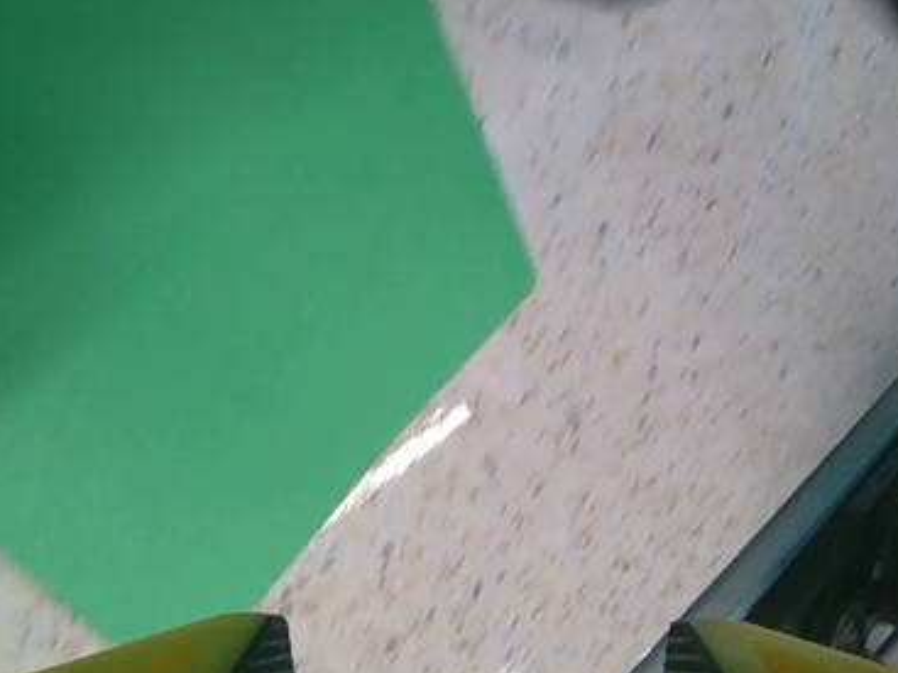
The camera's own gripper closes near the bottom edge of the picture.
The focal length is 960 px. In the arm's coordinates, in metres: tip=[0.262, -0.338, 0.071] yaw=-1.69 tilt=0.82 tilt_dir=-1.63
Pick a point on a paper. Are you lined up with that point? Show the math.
Paper: pixel (96, 263)
Going straight down, the gripper lands at: (157, 433)
Error right in the image ~ -0.004 m
Error up in the image ~ 0.027 m
Image right, in the arm's axes = (cos(yaw), sin(yaw)) = (cos(-1.69), sin(-1.69)) = (-0.119, -0.993)
Image up, in the arm's axes = (-sin(yaw), cos(yaw)) = (0.993, -0.119)
Move = error right * image right + error up * image up = -0.004 * (-0.119, -0.993) + 0.027 * (0.993, -0.119) = (0.027, 0.001) m
Target = tip + move = (0.262, -0.338) + (0.027, 0.001) = (0.289, -0.337) m
Length of the move = sqrt(0.027**2 + 0.001**2) = 0.027 m
Lined up (within 0.02 m)? 0.027 >= 0.02, so no
